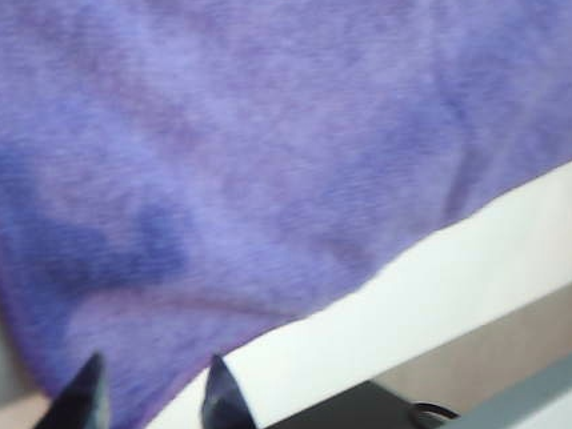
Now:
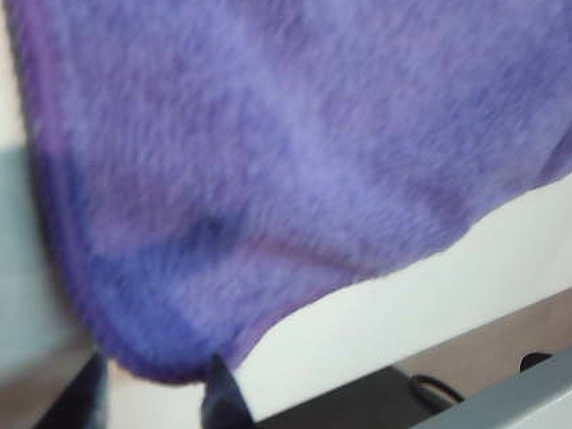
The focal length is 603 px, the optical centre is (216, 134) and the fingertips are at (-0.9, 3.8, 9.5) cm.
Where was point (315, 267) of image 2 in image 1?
[241, 315]
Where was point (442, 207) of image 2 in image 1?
[346, 254]
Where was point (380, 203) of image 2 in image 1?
[286, 257]
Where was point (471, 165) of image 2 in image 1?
[362, 218]
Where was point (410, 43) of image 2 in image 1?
[292, 126]
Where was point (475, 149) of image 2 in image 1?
[364, 205]
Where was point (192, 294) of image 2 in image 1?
[130, 348]
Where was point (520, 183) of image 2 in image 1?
[426, 225]
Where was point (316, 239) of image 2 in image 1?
[229, 293]
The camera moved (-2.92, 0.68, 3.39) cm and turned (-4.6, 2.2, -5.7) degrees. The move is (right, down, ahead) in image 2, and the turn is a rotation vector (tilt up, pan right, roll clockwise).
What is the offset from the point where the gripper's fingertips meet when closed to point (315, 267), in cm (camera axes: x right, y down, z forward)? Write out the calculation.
Match in image 1: (241, 315)
Lens distortion: small
With the camera's turn undone = (241, 315) rotated by (4.6, -2.2, 5.7) degrees = (202, 264)
Parallax in x = 202 - 315 = -113 px
Pixels from centre = 202 - 216 = -14 px
Depth = (focal length × move right - pixels from centre × move ahead) / parallax = (603 × (-2.92) - (-14) × 3.39) / (-113) = (-1760.76 - (-47.46)) / (-113) = -1713.3 / (-113) = 15.2 cm
Right of the camera = (x - centre x) × depth / focal length = (315 - 216) × 15.2 / 603 = 2.5 cm
Down from the camera = (y - centre y) × depth / focal length = (267 - 134) × 15.2 / 603 = 3.4 cm
From the fingertips = (right, down, depth) - fingertips = (2.5, 3.4, 15.2) - (-0.9, 3.8, 9.5) = (3.4, -0.4, 5.7) cm
Is that point where the fingertips would close? no
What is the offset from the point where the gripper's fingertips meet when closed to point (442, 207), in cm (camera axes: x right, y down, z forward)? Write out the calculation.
Match in image 1: (346, 254)
Lens distortion: small
With the camera's turn undone = (346, 254) rotated by (4.6, -2.2, 5.7) degrees = (311, 215)
Parallax in x = 311 - 442 = -131 px
Pixels from centre = 311 - 216 = 95 px
Depth = (focal length × move right - pixels from centre × move ahead) / parallax = (603 × (-2.92) - 95 × 3.39) / (-131) = (-1760.76 - 322.05) / (-131) = -2082.81 / (-131) = 15.9 cm
Right of the camera = (x - centre x) × depth / focal length = (442 - 216) × 15.9 / 603 = 6.0 cm
Down from the camera = (y - centre y) × depth / focal length = (207 - 134) × 15.9 / 603 = 1.9 cm
From the fingertips = (right, down, depth) - fingertips = (6.0, 1.9, 15.9) - (-0.9, 3.8, 9.5) = (6.9, -1.9, 6.4) cm
Is that point where the fingertips would close? no
